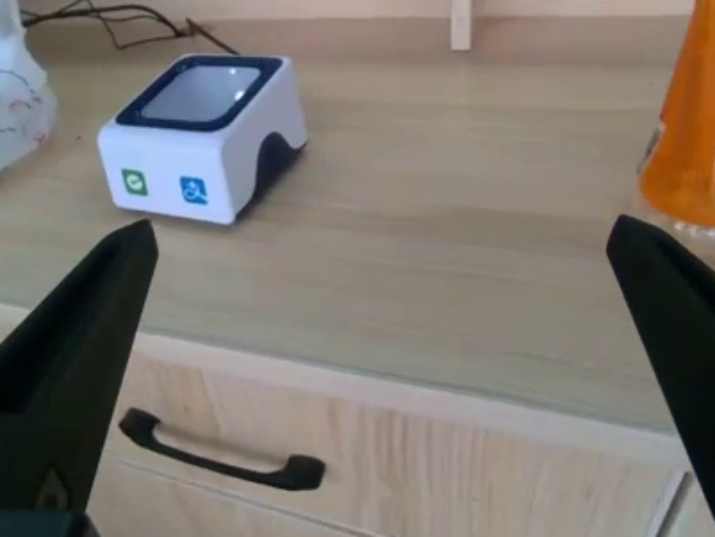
Prompt: Tell me how far into the scene the scanner at x=205, y=136 sits, measured from the camera. I need it in centimeters.
Response: 33.2

Prompt: Would you say the point at x=352, y=168 or the point at x=366, y=252 is farther from the camera?
Response: point at x=352, y=168

Prompt: How long would a straight line from the point at x=366, y=252 to the scanner at x=205, y=136 be in centimeters?
Response: 11.4

Prompt: I need to know which is nearer the camera, the point at x=93, y=405 or the point at x=136, y=157.
Response: point at x=93, y=405

Prompt: How far off is the point at x=407, y=266 from whoever took this picture in centimeters?
Response: 31.6

Prompt: I want to know how far the point at x=476, y=256 is from the camera. I need it in centimeters.
Response: 31.8

Prompt: How far into the scene is the point at x=268, y=423, counting from the camera in centimeters?
Response: 31.2

